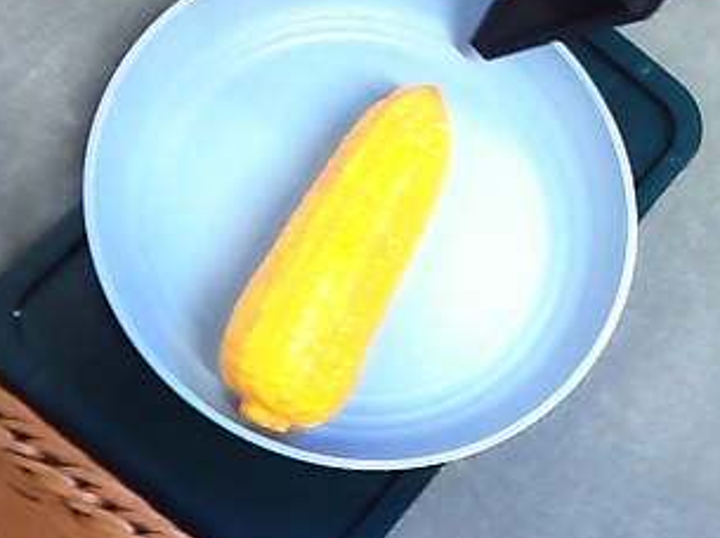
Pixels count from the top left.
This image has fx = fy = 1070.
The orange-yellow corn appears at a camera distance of 36.4 centimetres.
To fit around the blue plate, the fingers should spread 20.9 centimetres.
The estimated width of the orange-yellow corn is 4.4 centimetres.
